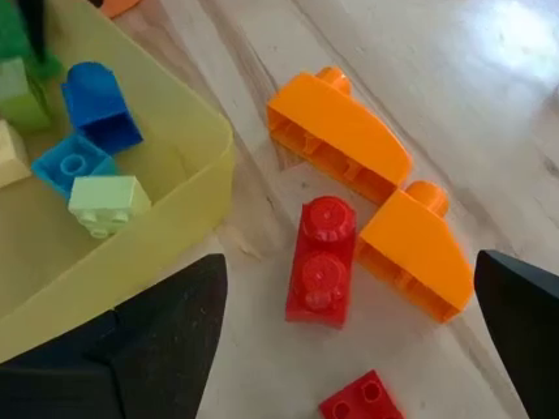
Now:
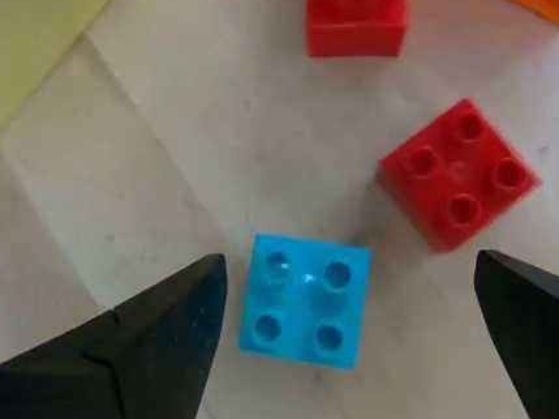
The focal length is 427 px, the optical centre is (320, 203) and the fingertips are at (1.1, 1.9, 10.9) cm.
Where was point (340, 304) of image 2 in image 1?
out of view
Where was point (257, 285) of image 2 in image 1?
out of view
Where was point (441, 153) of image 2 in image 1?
[353, 407]
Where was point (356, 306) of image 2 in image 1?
out of view
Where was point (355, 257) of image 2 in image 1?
out of view
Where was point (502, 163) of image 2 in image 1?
out of view
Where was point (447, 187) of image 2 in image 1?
out of view
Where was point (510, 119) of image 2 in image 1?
[403, 381]
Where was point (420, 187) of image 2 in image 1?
out of view
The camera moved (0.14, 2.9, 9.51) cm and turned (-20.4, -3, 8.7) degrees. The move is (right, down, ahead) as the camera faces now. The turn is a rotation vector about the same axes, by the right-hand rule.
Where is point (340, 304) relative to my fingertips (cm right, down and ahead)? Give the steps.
In image 1: out of view, so can't triangulate
Depth ≈ 11.0 cm
Right of the camera = (x - centre x) × depth / focal length = (340 - 320) × 11.0 / 427 = 0.5 cm
Down from the camera = (y - centre y) × depth / focal length = (304 - 203) × 11.0 / 427 = 2.6 cm
Offset = (right, down, depth) - fingertips = (0.5, 2.6, 11.0) - (1.1, 1.9, 10.9) = (-0.6, 0.7, 0.1) cm
Between the fingers? yes
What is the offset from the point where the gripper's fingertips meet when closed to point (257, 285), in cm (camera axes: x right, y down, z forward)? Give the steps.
In image 1: out of view, so can't triangulate
Depth ≈ 11.1 cm
Right of the camera = (x - centre x) × depth / focal length = (257 - 320) × 11.1 / 427 = -1.6 cm
Down from the camera = (y - centre y) × depth / focal length = (285 - 203) × 11.1 / 427 = 2.1 cm
Offset = (right, down, depth) - fingertips = (-1.6, 2.1, 11.1) - (1.1, 1.9, 10.9) = (-2.7, 0.2, 0.2) cm
Between the fingers? maybe
